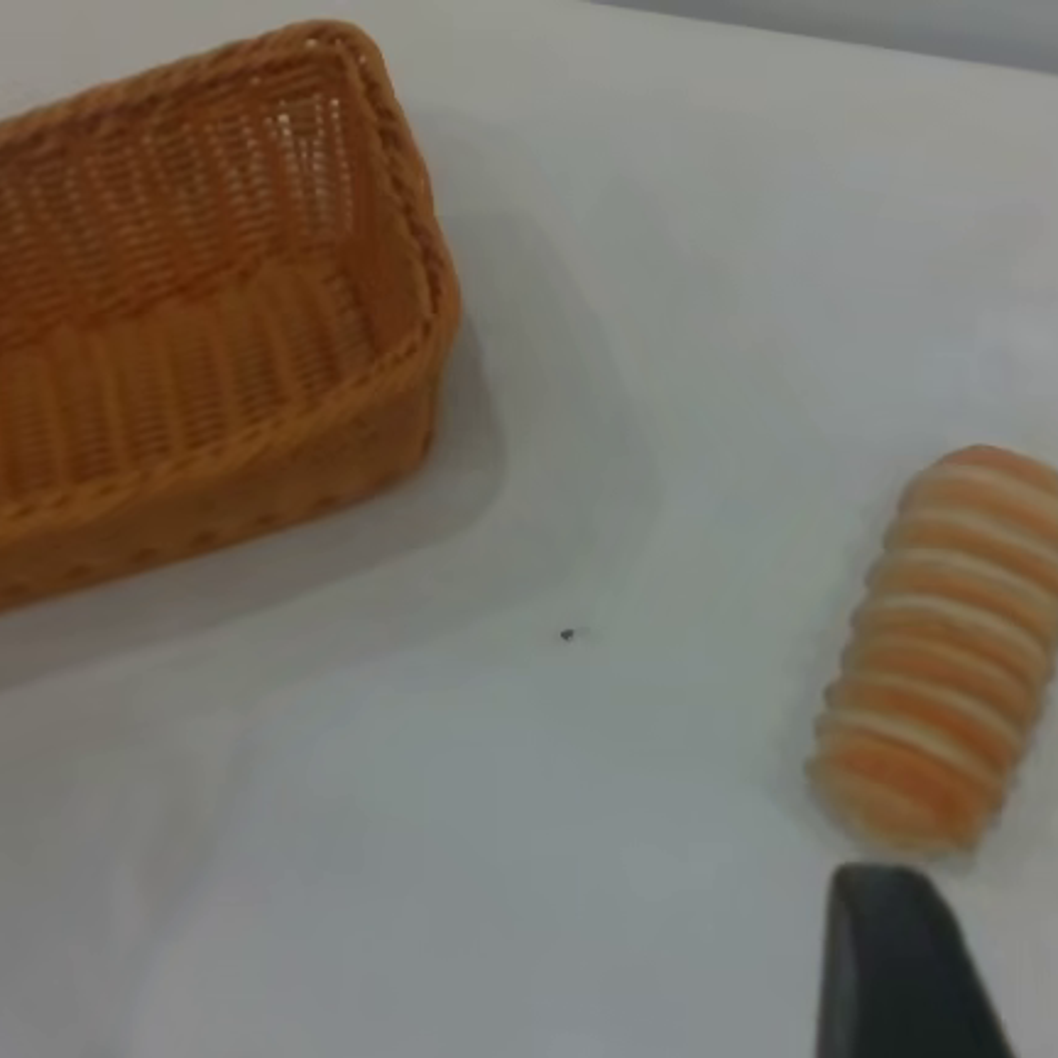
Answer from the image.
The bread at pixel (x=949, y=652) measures 6 cm across.
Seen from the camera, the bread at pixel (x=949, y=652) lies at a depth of 47 cm.
